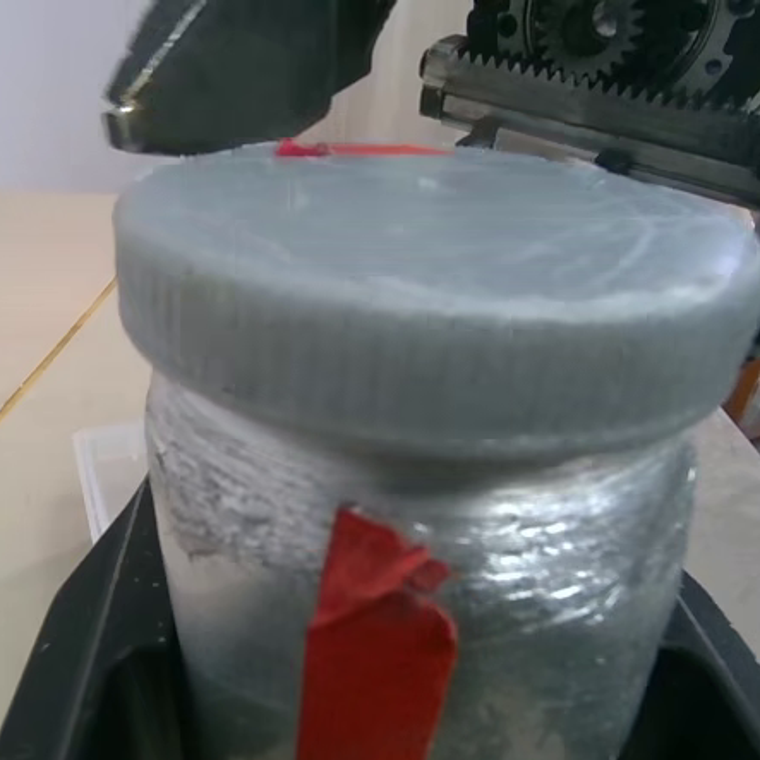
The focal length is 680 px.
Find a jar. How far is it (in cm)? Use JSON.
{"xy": [470, 347], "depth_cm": 4.9}
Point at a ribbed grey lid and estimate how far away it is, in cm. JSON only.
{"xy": [417, 352], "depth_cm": 5.0}
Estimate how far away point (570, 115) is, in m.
0.105
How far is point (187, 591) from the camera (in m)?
0.059
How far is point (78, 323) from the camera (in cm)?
40.0
